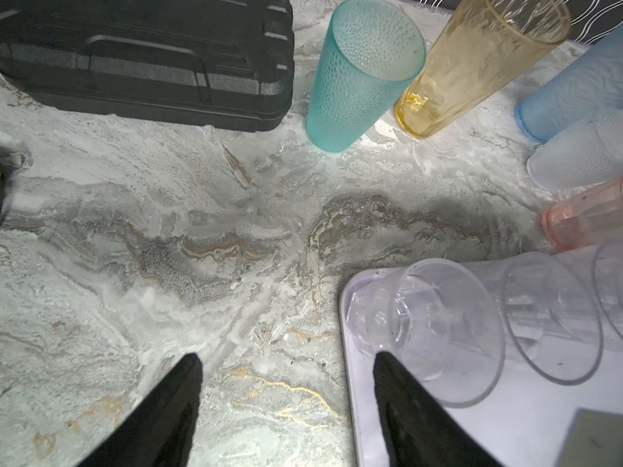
For the fingertips to be even with the teal tumbler at <369, 44>, the arm must advance 8.3 in.
To center on the black case at <192, 62>, the arm must translate left.
Taken left-right from the claw, the teal tumbler at <369, 44> is located 2.8 in to the right.
The fingertips would come level with the black case at <192, 62> after a forward move of 7.4 in.
